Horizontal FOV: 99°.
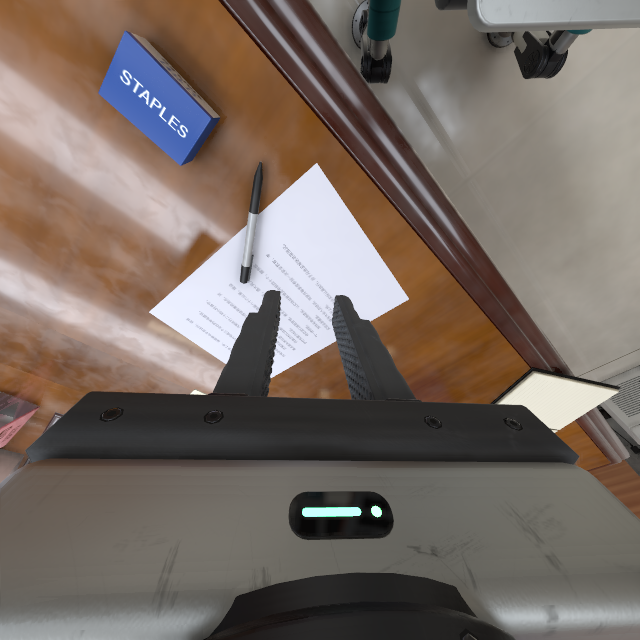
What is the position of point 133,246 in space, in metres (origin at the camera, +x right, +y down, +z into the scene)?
(-0.220, -0.087, 0.319)

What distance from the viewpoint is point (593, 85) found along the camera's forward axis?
84.6 centimetres

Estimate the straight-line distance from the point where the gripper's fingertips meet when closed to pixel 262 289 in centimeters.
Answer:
16.9

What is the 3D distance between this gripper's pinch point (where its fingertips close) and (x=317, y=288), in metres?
0.16

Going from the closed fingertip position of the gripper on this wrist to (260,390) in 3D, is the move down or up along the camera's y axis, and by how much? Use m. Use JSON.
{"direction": "down", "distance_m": 0.035}

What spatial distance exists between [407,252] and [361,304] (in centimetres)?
9.2

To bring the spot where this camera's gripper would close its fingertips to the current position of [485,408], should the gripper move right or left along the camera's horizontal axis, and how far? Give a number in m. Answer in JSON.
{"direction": "right", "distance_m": 0.060}

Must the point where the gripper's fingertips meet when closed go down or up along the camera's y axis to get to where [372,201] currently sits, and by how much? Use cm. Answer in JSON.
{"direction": "up", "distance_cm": 12.0}

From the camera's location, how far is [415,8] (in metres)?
0.73

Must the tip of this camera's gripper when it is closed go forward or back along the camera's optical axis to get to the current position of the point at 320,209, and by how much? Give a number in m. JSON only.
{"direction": "forward", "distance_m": 0.091}

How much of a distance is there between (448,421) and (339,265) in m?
0.28

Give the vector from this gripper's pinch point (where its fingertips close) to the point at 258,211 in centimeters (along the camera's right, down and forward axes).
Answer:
(-5.7, -10.8, 8.6)

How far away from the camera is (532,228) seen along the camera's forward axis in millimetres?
1124

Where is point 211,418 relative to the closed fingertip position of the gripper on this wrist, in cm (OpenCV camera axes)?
(-1.7, 3.4, -14.0)

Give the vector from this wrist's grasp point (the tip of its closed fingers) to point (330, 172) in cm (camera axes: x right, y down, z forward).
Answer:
(2.1, -14.2, 6.9)

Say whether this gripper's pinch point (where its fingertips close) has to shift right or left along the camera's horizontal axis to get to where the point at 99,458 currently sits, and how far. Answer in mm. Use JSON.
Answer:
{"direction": "left", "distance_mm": 37}

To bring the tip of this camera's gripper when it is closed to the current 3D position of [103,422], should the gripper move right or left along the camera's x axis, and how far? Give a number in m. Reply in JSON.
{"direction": "left", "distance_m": 0.041}

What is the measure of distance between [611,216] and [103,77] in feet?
5.39

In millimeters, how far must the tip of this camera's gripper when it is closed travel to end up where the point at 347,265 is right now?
154

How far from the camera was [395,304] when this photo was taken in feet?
1.25
